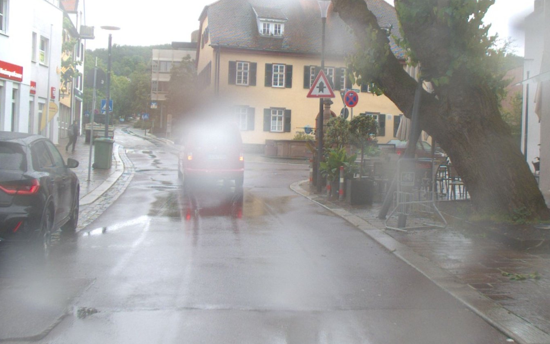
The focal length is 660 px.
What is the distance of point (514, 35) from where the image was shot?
5608cm

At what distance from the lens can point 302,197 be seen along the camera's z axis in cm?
1612

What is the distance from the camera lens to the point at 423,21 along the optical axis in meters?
10.4

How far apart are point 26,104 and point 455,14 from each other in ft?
84.7

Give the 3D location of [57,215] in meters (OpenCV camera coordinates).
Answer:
(-2.48, 0.47, 7.58)

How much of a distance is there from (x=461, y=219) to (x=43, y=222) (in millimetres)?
7004

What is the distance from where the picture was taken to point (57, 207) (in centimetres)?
756

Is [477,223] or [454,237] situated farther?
[477,223]

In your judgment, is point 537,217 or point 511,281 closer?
point 511,281

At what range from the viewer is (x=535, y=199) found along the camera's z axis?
11.0 m

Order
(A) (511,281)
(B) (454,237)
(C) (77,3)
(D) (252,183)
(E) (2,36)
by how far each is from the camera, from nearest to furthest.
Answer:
1. (A) (511,281)
2. (B) (454,237)
3. (D) (252,183)
4. (E) (2,36)
5. (C) (77,3)

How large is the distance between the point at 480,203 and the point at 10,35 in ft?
79.3

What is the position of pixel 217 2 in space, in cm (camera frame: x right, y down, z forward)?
(-438, -1234, 5000)

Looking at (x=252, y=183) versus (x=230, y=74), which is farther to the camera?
(x=230, y=74)

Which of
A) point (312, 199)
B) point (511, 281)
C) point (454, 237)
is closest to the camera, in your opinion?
point (511, 281)

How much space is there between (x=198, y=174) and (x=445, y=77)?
9166 mm

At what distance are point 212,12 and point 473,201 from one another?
132ft

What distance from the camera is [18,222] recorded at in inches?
289

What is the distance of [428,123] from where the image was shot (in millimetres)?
11483

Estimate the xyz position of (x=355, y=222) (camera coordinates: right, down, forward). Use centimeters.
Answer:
(143, 85, 1173)

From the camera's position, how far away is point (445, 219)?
11.9 metres

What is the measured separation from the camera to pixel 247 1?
5098cm

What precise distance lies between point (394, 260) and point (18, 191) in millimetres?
4553
